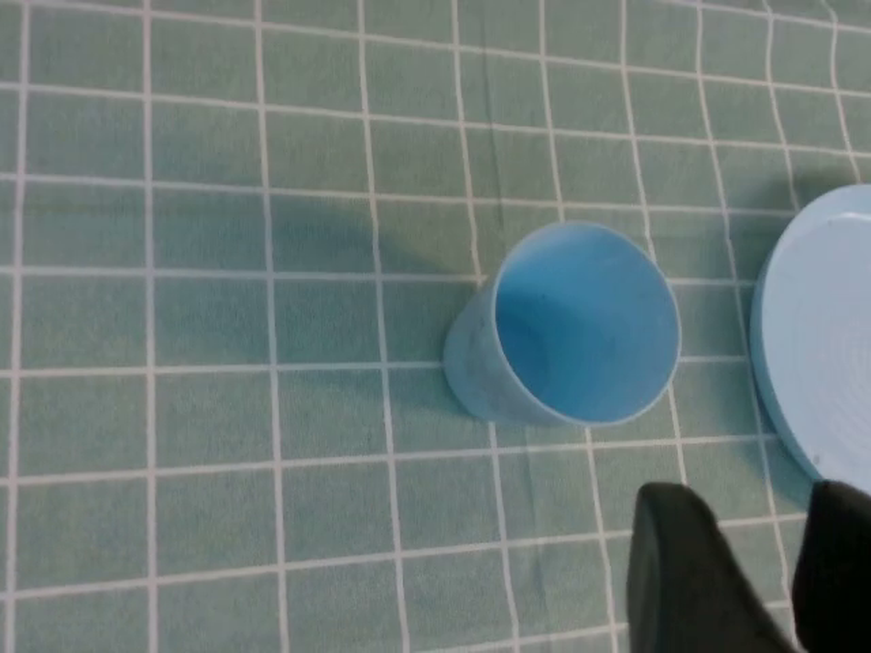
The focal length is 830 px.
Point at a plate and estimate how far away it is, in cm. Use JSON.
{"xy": [811, 298], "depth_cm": 48.0}
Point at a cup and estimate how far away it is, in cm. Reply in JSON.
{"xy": [566, 339], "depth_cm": 40.3}
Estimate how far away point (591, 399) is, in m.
0.37
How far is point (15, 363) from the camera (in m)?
0.35
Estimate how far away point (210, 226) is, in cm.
39.3
